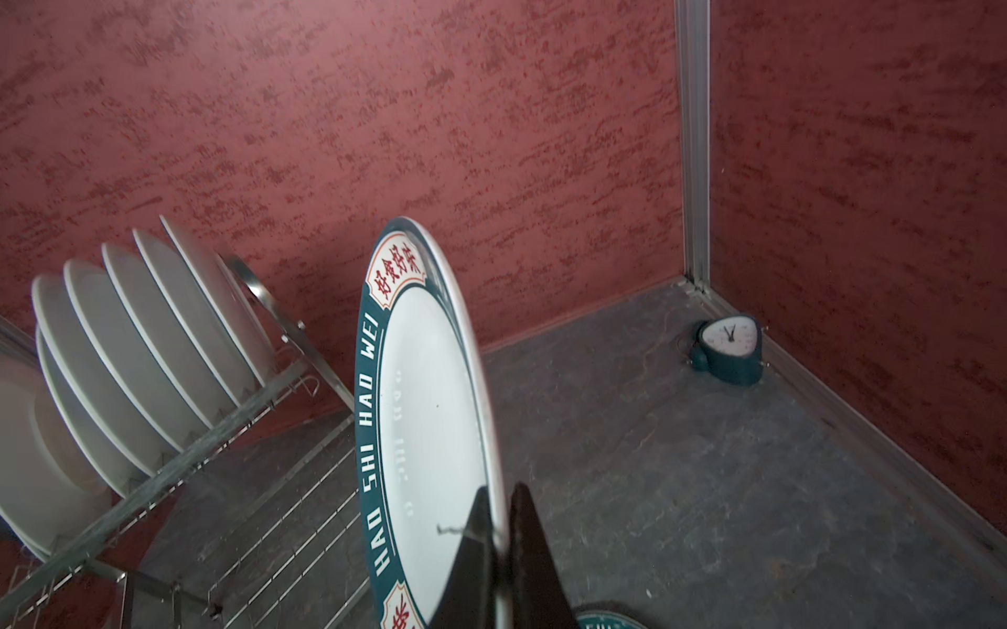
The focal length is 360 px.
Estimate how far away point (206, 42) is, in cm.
44.6
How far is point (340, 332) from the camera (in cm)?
70.4
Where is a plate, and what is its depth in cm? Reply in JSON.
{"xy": [152, 315], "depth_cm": 27.1}
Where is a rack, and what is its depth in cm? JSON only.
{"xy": [222, 435], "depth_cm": 27.4}
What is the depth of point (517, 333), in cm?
75.7
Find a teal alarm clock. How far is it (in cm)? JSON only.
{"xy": [725, 352], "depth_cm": 49.2}
